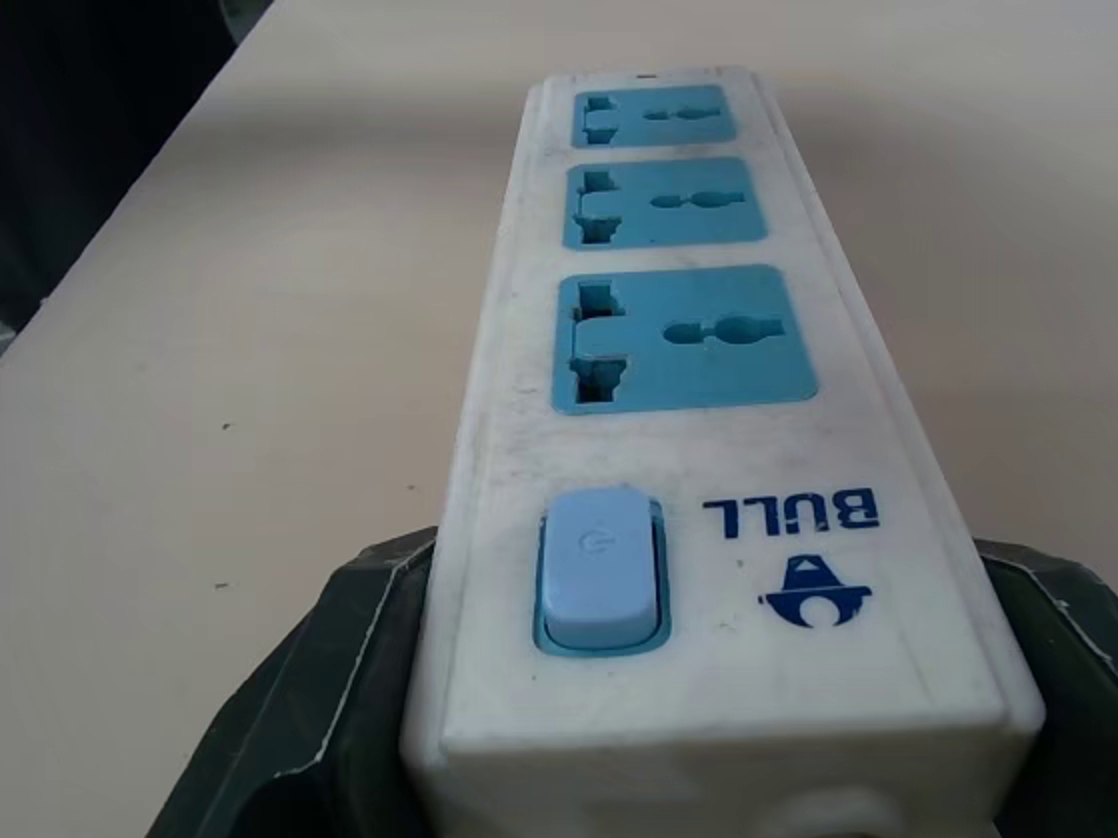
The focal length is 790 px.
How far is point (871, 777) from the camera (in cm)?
6.5
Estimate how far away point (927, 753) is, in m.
0.064
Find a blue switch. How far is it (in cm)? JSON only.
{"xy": [597, 595], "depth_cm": 6.9}
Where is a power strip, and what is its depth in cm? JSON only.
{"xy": [717, 641], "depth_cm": 6.8}
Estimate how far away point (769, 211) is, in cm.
12.6
